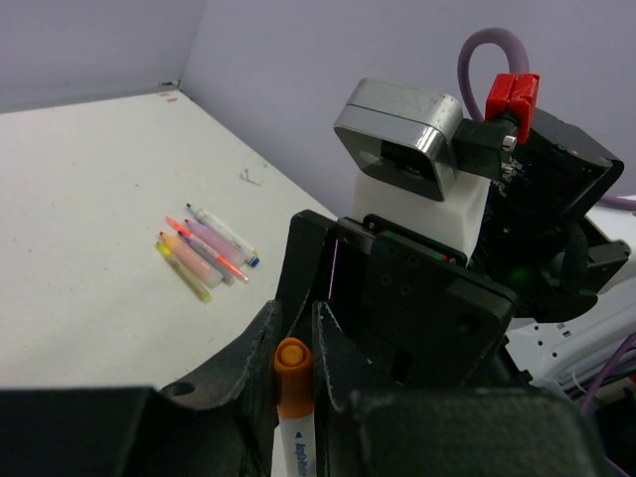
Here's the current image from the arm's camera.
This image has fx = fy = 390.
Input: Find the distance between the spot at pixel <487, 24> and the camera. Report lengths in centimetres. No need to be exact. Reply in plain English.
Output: The range from the camera to the spot at pixel <487, 24> is 60 centimetres.
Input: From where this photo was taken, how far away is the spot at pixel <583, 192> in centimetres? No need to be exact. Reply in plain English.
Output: From the viewpoint of this photo, the spot at pixel <583, 192> is 19 centimetres away.
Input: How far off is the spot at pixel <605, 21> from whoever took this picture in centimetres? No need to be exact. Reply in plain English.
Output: Relative to the camera, the spot at pixel <605, 21> sits at a depth of 54 centimetres.
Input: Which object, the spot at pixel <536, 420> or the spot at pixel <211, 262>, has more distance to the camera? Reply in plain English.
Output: Ranking the spot at pixel <536, 420> and the spot at pixel <211, 262> by depth, the farther comes out as the spot at pixel <211, 262>.
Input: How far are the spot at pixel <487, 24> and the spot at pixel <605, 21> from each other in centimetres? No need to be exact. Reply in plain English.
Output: Measured point to point, the spot at pixel <487, 24> and the spot at pixel <605, 21> are 15 centimetres apart.
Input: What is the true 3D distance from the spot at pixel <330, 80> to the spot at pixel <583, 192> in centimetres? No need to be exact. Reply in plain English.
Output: The estimated distance from the spot at pixel <583, 192> to the spot at pixel <330, 80> is 62 centimetres.
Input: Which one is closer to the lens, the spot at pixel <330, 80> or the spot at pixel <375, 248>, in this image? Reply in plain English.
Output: Looking at the spot at pixel <330, 80> and the spot at pixel <375, 248>, what sits nearer the lens is the spot at pixel <375, 248>.
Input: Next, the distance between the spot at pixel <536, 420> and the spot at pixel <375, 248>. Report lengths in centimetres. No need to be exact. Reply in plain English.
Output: The segment joining the spot at pixel <536, 420> and the spot at pixel <375, 248> has a length of 13 centimetres.
